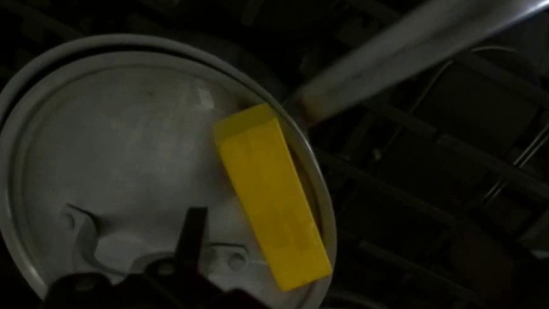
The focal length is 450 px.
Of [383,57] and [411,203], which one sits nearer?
[383,57]

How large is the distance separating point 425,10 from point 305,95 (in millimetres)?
62

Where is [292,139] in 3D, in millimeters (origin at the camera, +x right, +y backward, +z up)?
(8, -207, 7)

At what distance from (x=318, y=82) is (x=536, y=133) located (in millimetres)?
204

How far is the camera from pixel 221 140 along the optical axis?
0.183m

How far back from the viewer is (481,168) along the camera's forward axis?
0.340 meters

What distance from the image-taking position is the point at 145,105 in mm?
215

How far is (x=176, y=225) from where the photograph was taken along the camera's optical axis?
0.769 feet

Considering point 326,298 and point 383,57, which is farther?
point 326,298

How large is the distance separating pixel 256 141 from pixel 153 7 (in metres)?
0.172

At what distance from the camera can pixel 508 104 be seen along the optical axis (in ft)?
1.062

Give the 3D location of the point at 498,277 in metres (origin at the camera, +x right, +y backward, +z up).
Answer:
(0.065, -0.135, -0.036)

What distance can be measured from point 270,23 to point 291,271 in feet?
0.538

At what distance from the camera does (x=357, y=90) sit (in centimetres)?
20.3

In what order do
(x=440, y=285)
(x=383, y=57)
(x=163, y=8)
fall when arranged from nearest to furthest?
1. (x=383, y=57)
2. (x=163, y=8)
3. (x=440, y=285)

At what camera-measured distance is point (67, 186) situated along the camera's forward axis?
0.236 meters

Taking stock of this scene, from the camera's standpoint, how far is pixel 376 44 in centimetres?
19.4

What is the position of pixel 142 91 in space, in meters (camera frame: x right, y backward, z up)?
(-0.062, -0.212, 0.030)

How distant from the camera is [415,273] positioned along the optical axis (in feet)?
1.178

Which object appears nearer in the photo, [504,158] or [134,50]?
[134,50]

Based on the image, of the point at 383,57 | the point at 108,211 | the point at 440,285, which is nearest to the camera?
the point at 383,57

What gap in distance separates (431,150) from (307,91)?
0.163 metres

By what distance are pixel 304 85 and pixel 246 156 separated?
0.171ft
